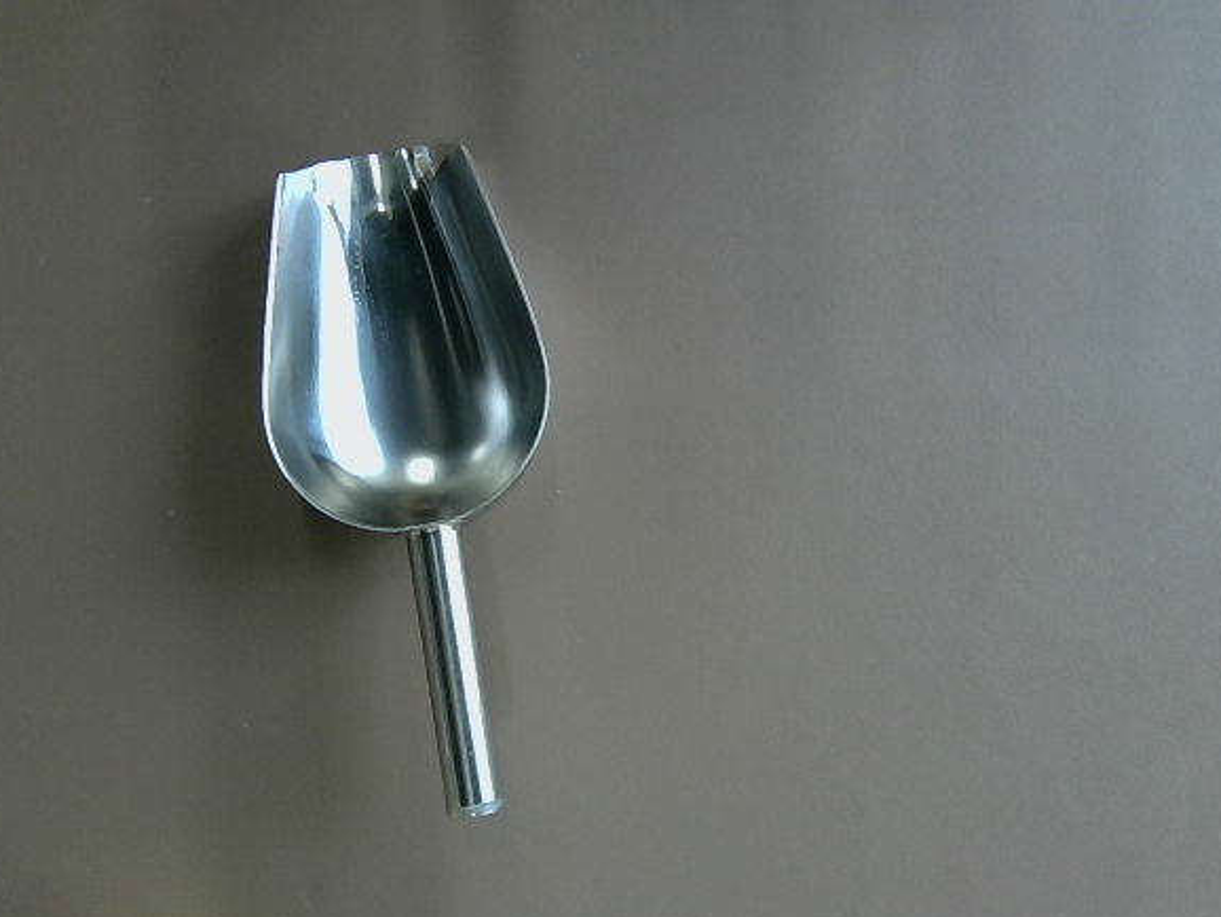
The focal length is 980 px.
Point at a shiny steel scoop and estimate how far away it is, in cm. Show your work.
Location: (404, 379)
Edge pixels: (290, 480), (514, 480)
Span in the image = 514 - 290 = 224 px
True span ≈ 7.5 cm
Depth = focal length * true span / span in the image = 980 * 7.5 / 224 = 32.8 cm
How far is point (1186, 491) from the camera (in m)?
0.367
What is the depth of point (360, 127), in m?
0.366
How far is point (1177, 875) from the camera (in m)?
0.370
